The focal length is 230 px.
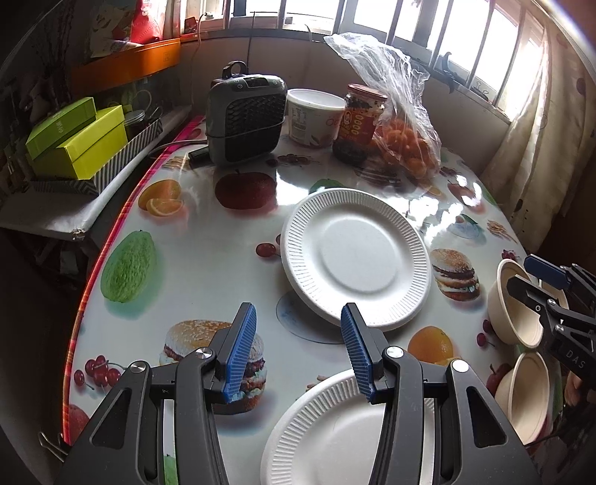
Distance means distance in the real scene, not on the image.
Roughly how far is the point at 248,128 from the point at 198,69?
15.73 inches

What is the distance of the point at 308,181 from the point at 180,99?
0.498m

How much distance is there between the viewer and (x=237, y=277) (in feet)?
0.705

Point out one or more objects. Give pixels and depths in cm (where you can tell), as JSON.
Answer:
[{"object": "grey fan heater", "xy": [244, 116], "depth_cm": 25.0}, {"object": "white tub", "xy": [312, 116], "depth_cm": 33.3}, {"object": "red-lidded jar", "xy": [360, 124], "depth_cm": 30.9}, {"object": "large bowl", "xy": [514, 305]}]

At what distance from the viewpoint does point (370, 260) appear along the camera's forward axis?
243 millimetres

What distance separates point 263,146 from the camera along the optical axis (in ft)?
1.032

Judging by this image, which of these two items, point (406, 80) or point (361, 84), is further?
point (361, 84)

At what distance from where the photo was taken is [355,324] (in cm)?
9.4

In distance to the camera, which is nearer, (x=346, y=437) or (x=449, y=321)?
(x=346, y=437)

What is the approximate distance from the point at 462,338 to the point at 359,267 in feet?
0.505

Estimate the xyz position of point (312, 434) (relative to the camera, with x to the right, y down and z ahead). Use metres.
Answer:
(0.012, 0.140, 0.133)

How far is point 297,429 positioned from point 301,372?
0.051 m

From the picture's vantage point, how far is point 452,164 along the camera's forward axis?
1.513ft

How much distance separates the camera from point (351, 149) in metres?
0.348

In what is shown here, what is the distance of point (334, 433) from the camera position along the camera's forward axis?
0.137 metres

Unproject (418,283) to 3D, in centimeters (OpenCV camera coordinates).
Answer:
(13.5, 3.6, 22.5)

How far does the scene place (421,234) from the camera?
287 mm

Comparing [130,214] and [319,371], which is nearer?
[319,371]
